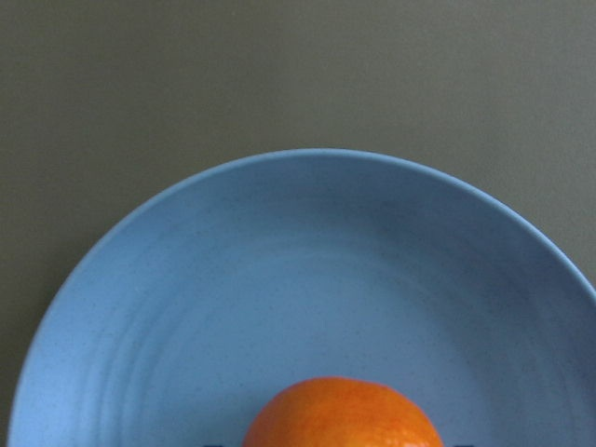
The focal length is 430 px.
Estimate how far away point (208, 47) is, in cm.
19.1
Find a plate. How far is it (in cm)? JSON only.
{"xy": [280, 269], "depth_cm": 17.9}
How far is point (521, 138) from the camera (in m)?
0.176
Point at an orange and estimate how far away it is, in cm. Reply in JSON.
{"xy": [323, 412], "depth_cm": 13.4}
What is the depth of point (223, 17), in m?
0.191
